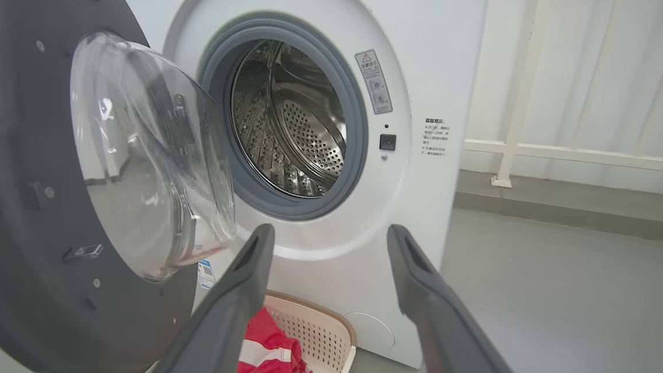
**Question:** Estimate the real-world distance between the pale curtain at (554, 94) and pixel (349, 103). Answer in centimeters. Answer in JSON.
**Answer:** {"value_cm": 97.7}

**Question:** Between the pale curtain at (554, 94) and pixel (409, 166), what's closest to the camera? Answer in JSON.
**Answer:** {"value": "pixel (409, 166)"}

**Question:** Check which of pixel (617, 207) and pixel (349, 103) is farther from the camera. Answer in JSON.
**Answer:** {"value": "pixel (617, 207)"}

**Question:** How far away from the viewer does pixel (316, 292) sit? Answer in centimeters. Answer in JSON.
**Answer:** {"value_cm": 53.6}

**Question:** Estimate how far pixel (527, 145) lies from pixel (409, 166) in the physical scene. Answer in centimeters. Answer in JSON.
**Answer:** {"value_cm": 88.4}

**Question:** what's the gap in depth from pixel (287, 195) to pixel (527, 145)
Answer in centimeters. Answer in JSON.
**Answer:** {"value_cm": 50.2}

**Question:** From where this photo was taken, how far away is pixel (338, 39)? Answer in centimeters. Answer in JSON.
**Answer:** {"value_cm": 35.1}

